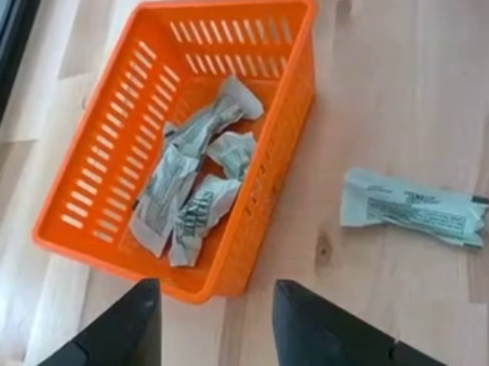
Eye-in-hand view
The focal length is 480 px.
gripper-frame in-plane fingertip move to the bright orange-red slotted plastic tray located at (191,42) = 0.1 cm left, 5.6 cm up
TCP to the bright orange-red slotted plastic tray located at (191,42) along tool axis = 20.2 cm
